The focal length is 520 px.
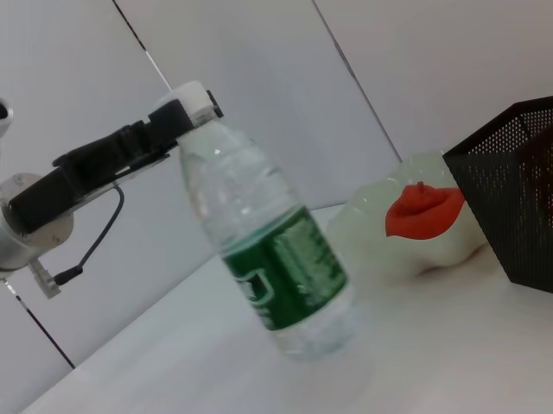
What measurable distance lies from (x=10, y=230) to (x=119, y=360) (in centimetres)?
37.8

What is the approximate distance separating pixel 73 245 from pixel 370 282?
1.817 ft

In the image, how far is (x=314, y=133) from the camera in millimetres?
768

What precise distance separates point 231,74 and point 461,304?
0.558m

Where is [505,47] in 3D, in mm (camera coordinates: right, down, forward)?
(210, -151, 496)

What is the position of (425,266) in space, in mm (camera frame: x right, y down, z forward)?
(124, 51, 456)

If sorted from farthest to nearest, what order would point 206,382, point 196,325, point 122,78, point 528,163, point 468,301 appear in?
point 122,78 > point 196,325 > point 206,382 > point 468,301 > point 528,163

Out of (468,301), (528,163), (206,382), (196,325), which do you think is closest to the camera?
(528,163)

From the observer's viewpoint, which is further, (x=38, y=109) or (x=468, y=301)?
(x=38, y=109)

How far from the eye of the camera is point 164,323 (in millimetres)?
775

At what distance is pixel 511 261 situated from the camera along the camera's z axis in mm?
368

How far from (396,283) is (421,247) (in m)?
0.075

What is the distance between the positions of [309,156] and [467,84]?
12.06 inches

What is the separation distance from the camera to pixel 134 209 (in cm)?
92.3

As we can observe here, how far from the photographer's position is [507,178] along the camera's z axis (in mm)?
316

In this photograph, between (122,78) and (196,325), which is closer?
(196,325)

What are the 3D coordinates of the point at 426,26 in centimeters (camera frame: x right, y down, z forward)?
(14.7, -18.7, 54.0)

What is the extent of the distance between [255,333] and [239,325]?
4.9cm

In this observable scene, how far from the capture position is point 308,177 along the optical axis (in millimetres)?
841

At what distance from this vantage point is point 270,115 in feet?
2.682

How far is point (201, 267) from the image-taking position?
955 millimetres

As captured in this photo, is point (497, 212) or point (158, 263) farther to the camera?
point (158, 263)

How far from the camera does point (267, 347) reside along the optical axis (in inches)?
20.27
